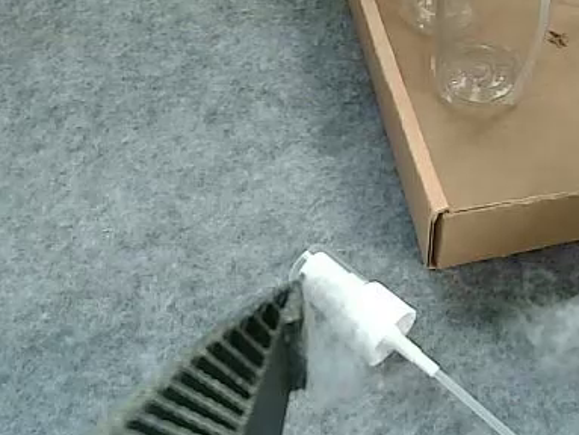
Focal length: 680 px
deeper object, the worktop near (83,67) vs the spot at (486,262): the worktop near (83,67)
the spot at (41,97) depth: 11.7 in
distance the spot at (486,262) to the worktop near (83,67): 7.5 in
